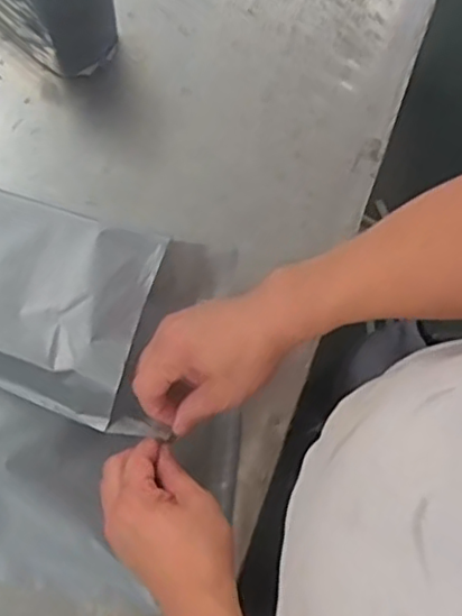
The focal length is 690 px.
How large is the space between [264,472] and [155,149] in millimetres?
340

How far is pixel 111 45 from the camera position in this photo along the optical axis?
70.6 cm

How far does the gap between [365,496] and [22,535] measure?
0.352m

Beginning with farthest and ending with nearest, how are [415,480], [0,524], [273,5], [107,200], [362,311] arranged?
[273,5], [107,200], [0,524], [362,311], [415,480]

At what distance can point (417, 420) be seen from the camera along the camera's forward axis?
0.365m

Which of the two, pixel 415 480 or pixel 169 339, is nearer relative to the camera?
pixel 415 480

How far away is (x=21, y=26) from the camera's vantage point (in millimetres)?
648

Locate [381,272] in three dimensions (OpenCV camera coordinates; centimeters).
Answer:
(10.4, -2.5, 48.4)

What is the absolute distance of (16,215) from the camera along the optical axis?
553 mm

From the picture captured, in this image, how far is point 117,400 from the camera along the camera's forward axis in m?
0.575

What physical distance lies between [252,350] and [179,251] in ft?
0.457

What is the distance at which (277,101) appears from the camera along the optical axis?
2.371 ft

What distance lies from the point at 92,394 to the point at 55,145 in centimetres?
28.7

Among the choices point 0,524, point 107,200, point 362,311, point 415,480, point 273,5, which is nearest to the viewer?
point 415,480

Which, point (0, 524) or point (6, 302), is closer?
point (6, 302)

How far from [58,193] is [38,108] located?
0.103m

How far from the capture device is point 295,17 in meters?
0.748

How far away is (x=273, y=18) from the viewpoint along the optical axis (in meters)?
0.745

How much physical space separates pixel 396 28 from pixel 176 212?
1.046 feet

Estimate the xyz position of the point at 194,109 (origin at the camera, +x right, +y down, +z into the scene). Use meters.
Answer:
(-0.039, -0.209, 0.716)

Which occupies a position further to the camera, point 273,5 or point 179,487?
point 273,5

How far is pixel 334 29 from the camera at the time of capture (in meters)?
0.748

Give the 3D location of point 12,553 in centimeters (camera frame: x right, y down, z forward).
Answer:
(-18.9, 21.2, 59.5)
